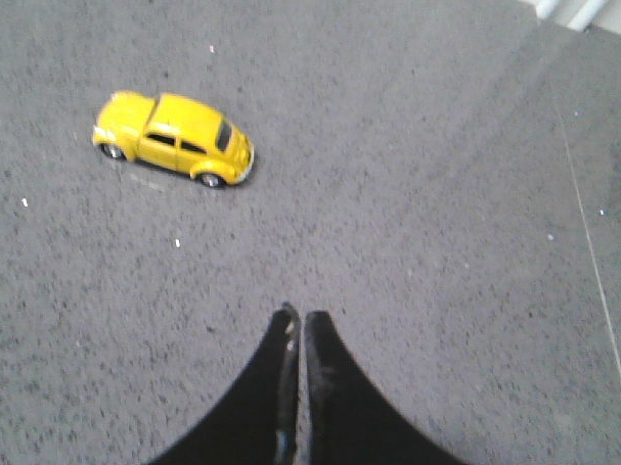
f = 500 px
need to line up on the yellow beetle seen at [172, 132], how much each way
left: 83 mm, then up: 2 mm
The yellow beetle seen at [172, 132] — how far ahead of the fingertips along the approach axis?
232 mm
